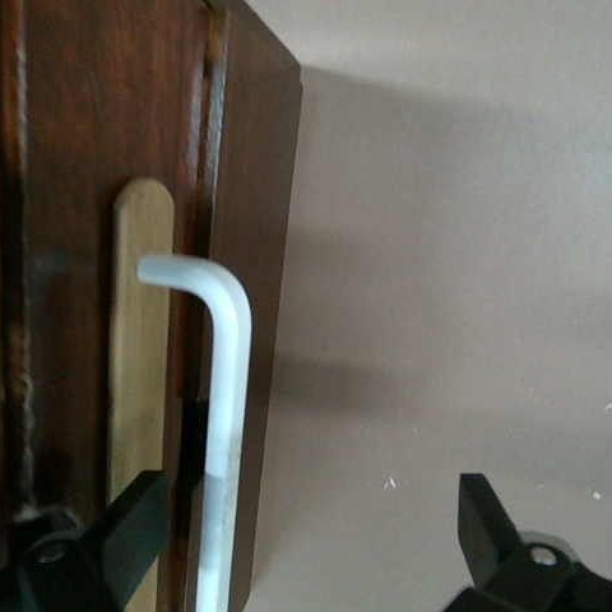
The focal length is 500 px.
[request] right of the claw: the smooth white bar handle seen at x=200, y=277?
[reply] Nope
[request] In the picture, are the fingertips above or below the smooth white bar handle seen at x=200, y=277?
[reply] Below
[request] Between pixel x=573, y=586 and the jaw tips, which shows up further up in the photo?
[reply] The jaw tips
